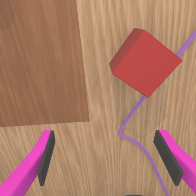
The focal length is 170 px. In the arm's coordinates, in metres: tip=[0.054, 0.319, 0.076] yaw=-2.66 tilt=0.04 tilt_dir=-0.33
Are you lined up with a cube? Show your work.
Cube: pixel (143, 62)
Spot straight below the gripper: (100, 85)
Gap right in the image ≈ 0.037 m
Gap up in the image ≈ 0.038 m
Image right, in the arm's axes = (cos(yaw), sin(yaw)) = (cos(-2.66), sin(-2.66)) = (-0.886, -0.463)
Image up, in the arm's axes = (-sin(yaw), cos(yaw)) = (0.463, -0.886)
Move = gap right * image right + gap up * image up = 0.037 * (-0.886, -0.463) + 0.038 * (0.463, -0.886) = (-0.015, -0.051) m
New position = tip + move = (0.054, 0.319) + (-0.015, -0.051) = (0.039, 0.268) m
Distance to move = sqrt((-0.015)^2 + (-0.051)^2) = 0.053 m
Lined up (within 0.02 m)? 0.053 >= 0.02, so no
